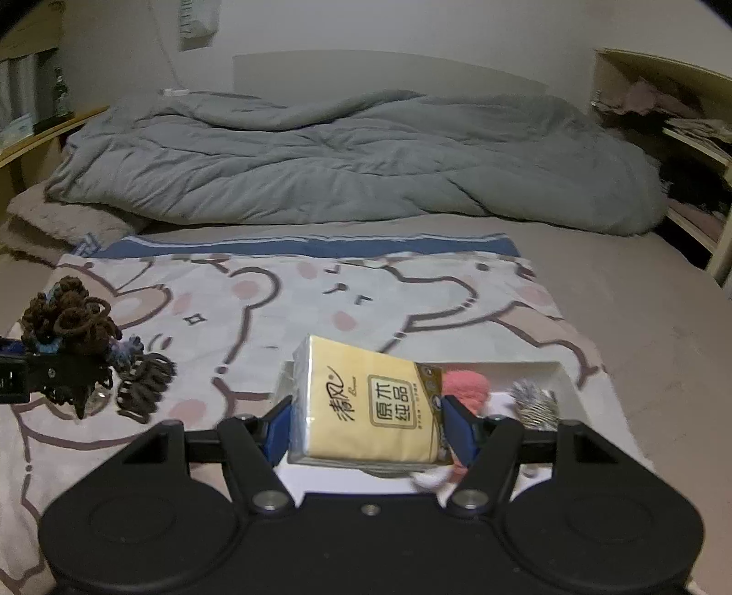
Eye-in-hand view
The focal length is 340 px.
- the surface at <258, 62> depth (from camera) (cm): 89
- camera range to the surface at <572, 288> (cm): 57
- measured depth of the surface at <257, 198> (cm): 68
